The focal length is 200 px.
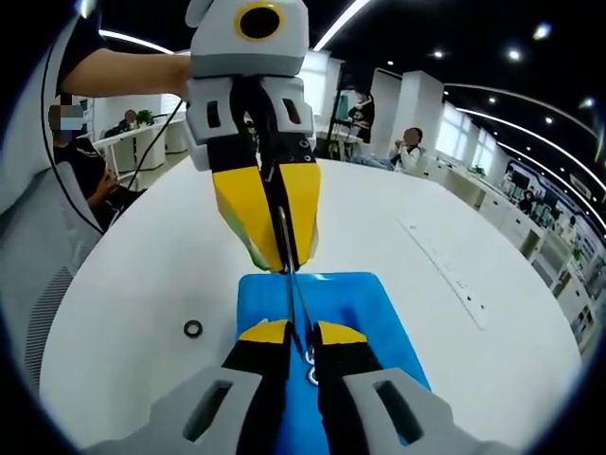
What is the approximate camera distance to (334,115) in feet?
5.45

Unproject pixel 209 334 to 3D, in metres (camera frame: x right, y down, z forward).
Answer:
(-0.087, 0.093, 0.151)

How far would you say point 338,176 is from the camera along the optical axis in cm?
59.3

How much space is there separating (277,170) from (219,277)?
0.17m

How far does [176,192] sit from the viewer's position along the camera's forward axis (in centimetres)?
36.1

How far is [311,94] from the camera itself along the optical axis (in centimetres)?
354.5

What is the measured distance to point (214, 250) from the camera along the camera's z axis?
243 mm

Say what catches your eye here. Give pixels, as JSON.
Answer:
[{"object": "tweezers", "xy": [291, 295]}, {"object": "washer", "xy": [311, 376]}]

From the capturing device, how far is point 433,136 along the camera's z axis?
3408mm

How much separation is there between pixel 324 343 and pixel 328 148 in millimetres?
2157

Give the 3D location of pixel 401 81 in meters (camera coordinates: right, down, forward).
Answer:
(2.332, -3.625, 3.365)

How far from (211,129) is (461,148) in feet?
20.55

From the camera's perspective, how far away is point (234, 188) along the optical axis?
79 millimetres

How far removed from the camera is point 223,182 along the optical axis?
7.8 cm

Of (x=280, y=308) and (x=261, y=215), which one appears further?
(x=280, y=308)

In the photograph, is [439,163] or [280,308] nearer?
[280,308]

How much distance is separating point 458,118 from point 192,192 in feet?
20.11

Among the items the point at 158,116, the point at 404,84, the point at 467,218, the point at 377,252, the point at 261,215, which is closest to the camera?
the point at 261,215
